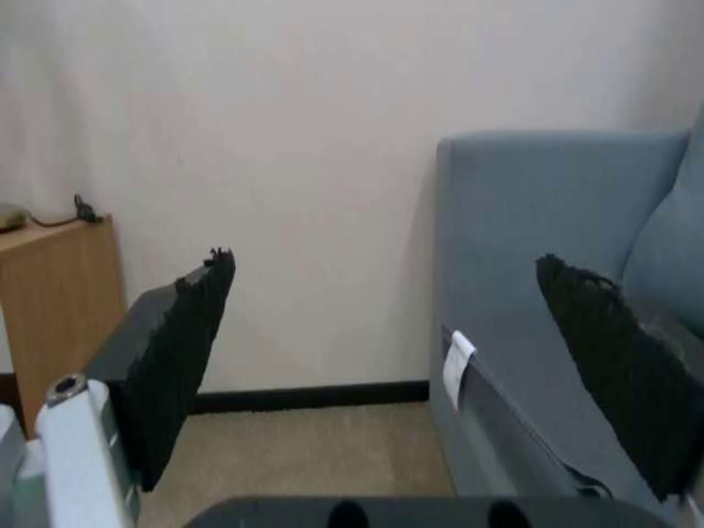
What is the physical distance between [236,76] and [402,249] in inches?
20.88

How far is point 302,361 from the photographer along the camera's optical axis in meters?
1.001

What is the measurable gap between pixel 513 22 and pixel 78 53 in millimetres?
1048

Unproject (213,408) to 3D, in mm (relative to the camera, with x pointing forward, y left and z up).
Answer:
(1003, 393, -306)

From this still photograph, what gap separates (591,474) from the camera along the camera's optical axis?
0.360m

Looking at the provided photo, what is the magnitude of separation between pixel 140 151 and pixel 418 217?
0.714 metres

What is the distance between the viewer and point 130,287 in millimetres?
933

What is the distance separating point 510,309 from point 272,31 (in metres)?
0.735

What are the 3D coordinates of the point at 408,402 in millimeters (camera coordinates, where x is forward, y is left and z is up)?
(1047, -163, -304)

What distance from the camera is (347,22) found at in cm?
85.9

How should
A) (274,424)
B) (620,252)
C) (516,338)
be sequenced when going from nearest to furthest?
(516,338)
(620,252)
(274,424)

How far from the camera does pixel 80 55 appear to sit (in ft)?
2.755

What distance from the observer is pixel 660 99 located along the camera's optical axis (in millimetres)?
928

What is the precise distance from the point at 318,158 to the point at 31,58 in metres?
0.688

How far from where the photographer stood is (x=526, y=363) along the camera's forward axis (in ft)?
1.861

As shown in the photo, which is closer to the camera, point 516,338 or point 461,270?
point 516,338

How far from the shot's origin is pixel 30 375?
638 millimetres

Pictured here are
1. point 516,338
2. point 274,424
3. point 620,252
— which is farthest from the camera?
point 274,424

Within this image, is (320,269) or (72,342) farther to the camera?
(320,269)

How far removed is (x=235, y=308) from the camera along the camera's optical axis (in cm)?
96.5

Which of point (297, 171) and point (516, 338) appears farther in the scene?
point (297, 171)

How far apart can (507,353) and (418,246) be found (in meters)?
0.404

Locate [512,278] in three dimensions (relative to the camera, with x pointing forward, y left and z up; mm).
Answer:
(800, -358, -24)
